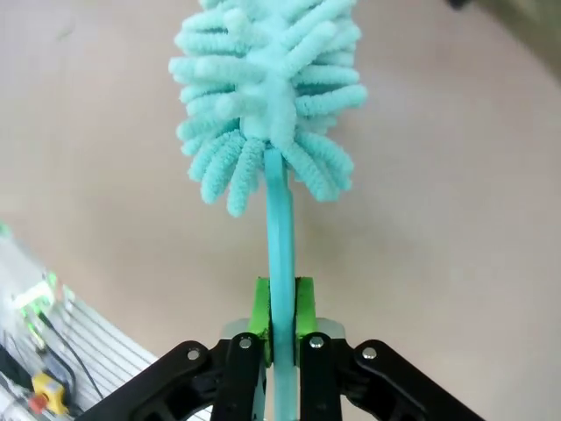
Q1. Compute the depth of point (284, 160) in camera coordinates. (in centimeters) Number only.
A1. 11.1

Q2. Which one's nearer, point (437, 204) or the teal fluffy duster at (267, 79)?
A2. teal fluffy duster at (267, 79)

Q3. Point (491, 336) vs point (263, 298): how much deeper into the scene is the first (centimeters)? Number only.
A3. 12.2

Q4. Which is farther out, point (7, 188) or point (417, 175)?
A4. point (7, 188)

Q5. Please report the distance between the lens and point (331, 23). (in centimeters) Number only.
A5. 9.6

